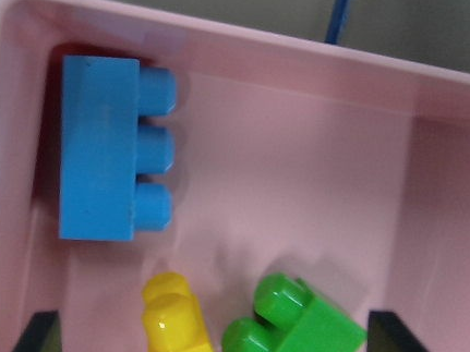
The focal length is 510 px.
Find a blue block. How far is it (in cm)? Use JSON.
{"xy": [108, 92], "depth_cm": 27.5}
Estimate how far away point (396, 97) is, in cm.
32.1
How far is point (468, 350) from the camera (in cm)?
36.4
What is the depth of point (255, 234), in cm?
34.4
